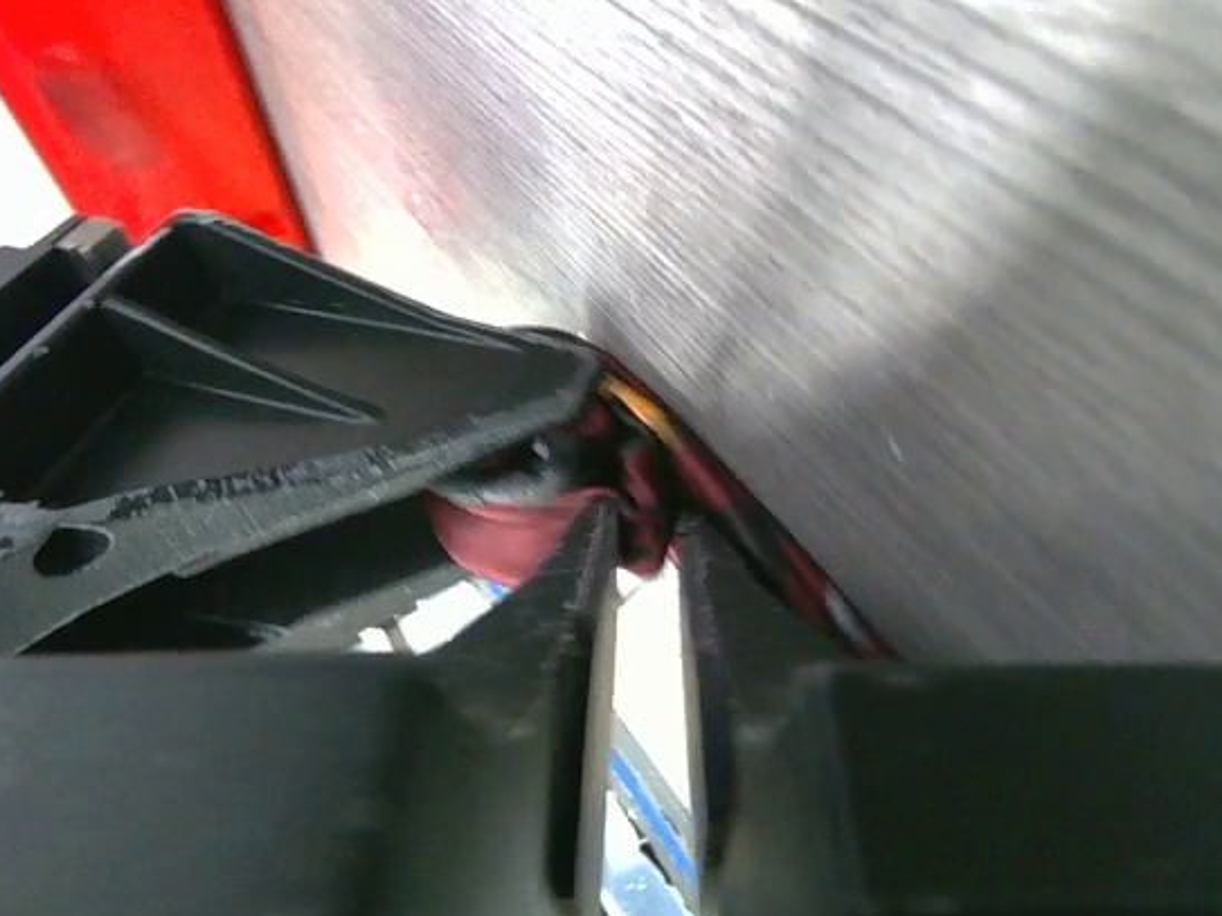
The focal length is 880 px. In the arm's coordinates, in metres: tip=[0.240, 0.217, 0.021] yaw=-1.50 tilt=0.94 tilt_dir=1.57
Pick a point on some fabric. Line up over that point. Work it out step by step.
Fabric: at (500, 516)
Going straight down, the gripper lands at: (704, 499)
Offset right in the picture ≈ -0.017 m
Offset up in the picture ≈ 0.001 m
Picture right, in the arm's axes = (cos(yaw), sin(yaw)) = (cos(-1.50), sin(-1.50)) = (0.071, -0.997)
Picture up, in the arm's axes = (-sin(yaw), cos(yaw)) = (0.997, 0.071)
Move = offset right × picture right + offset up × picture up = -0.017 × (0.071, -0.997) + 0.001 × (0.997, 0.071) = (0.000, 0.017) m
New position = tip + move = (0.240, 0.217) + (0.000, 0.017) = (0.240, 0.234) m
Distance to move = √(0.000² + 0.017²) = 0.017 m
Lined up before the move (within 0.02 m)? 0.017 < 0.02, so yes
